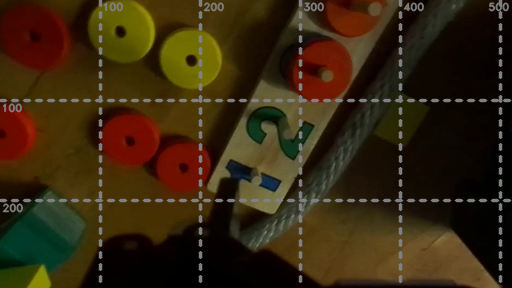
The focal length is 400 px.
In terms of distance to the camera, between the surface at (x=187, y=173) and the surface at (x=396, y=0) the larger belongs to the surface at (x=187, y=173).
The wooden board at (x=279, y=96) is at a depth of 25 centimetres.
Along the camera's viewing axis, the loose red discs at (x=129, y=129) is 26 centimetres out.
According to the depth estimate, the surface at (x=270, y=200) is 28 centimetres from the camera.
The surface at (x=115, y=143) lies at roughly 26 centimetres from the camera.
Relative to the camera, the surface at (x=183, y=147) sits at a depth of 26 centimetres.
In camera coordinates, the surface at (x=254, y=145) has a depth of 27 centimetres.
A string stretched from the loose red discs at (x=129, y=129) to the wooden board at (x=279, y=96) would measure 10 centimetres.
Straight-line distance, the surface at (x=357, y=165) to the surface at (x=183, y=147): 12 centimetres.
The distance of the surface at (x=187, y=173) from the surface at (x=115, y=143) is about 5 centimetres.
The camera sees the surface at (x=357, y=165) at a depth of 29 centimetres.
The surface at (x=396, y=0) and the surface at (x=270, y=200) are 15 centimetres apart.
